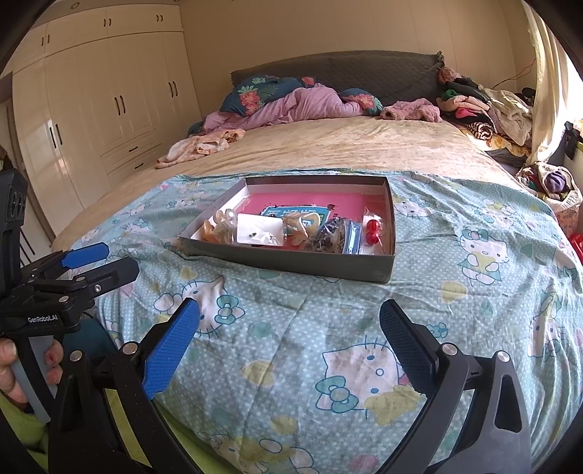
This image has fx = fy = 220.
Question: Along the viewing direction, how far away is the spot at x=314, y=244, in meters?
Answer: about 0.265 meters

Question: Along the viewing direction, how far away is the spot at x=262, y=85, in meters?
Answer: about 1.317 meters

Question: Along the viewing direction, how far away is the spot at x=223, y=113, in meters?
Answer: about 1.349 meters

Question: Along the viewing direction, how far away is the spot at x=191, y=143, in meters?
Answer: about 1.096 meters

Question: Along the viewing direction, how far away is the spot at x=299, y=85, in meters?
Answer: about 1.470 meters

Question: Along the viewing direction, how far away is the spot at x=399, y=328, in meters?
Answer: about 0.085 meters

